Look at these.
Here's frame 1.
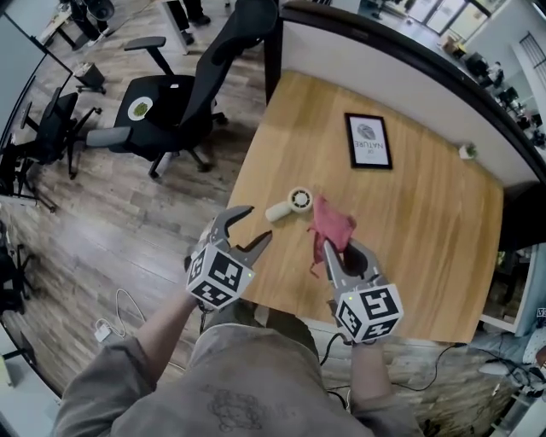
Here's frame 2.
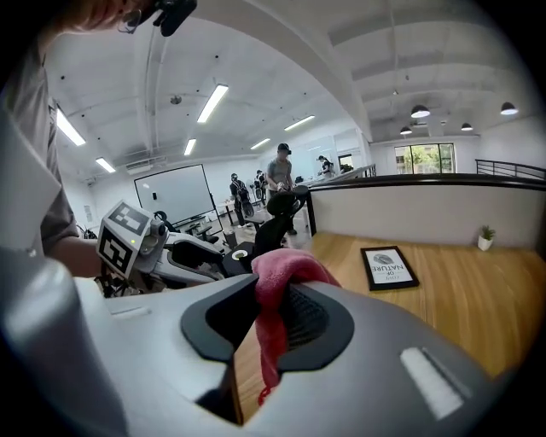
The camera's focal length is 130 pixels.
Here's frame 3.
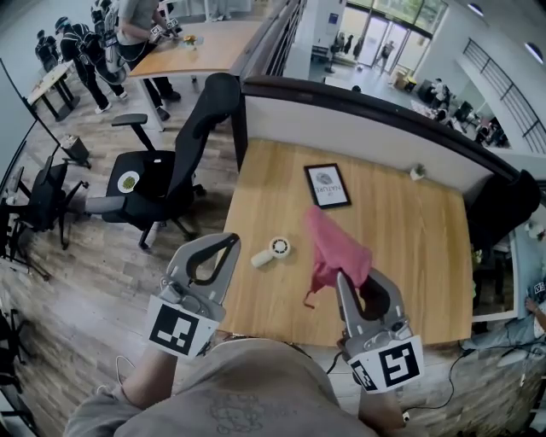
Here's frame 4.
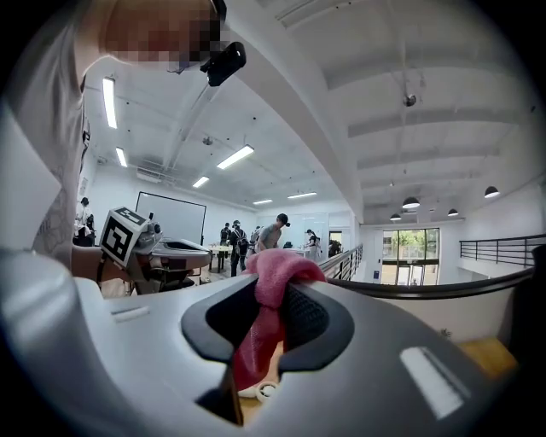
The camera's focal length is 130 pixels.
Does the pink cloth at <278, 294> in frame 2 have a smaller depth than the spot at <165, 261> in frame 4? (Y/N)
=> Y
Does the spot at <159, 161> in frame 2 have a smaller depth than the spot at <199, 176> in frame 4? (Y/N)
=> Y
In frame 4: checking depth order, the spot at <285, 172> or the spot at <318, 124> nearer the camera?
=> the spot at <318, 124>
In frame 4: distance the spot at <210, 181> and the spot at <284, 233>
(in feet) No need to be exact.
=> approximately 14 feet
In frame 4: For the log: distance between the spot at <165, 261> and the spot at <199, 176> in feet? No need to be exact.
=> approximately 20 feet
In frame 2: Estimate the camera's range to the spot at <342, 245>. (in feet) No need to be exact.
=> approximately 2 feet
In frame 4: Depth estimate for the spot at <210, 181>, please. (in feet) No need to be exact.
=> approximately 18 feet
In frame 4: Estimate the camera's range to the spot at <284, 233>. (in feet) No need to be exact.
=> approximately 19 feet
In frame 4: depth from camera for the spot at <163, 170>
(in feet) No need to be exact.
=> approximately 13 feet
